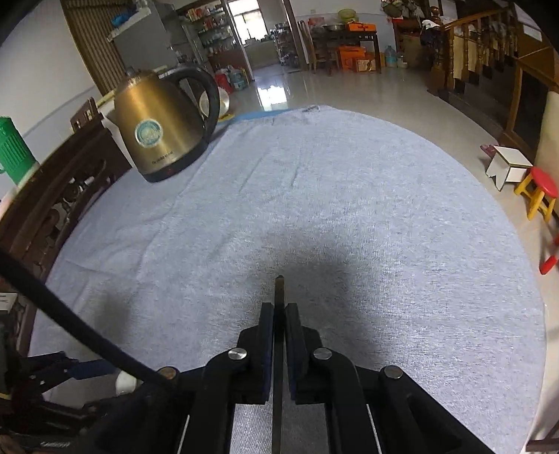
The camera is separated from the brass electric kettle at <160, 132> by 332 mm.
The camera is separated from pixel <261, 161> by 336 mm.
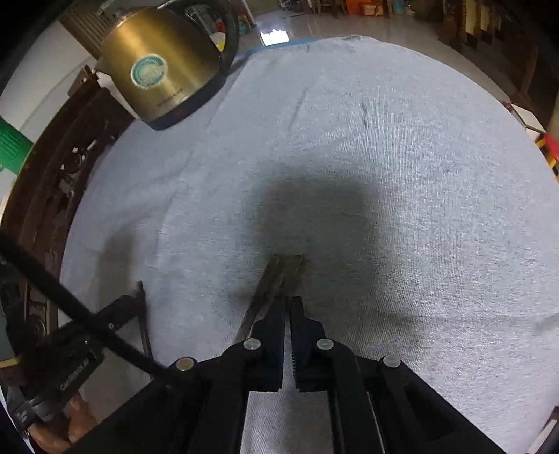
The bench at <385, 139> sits 145 mm from the camera.
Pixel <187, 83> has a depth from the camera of 208 mm.
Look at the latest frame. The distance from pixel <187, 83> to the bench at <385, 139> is 258 mm.
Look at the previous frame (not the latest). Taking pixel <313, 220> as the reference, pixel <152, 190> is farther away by 143 mm.
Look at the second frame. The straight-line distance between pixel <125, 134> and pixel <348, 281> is 506 mm.
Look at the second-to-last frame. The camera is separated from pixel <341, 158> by 297 mm.
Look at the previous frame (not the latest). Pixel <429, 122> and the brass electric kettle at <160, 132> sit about 2014 mm from each other.
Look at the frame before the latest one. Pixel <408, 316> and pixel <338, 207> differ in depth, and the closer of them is pixel <408, 316>.
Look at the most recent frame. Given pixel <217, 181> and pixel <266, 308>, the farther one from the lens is pixel <217, 181>.
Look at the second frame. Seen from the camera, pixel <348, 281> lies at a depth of 124 mm.
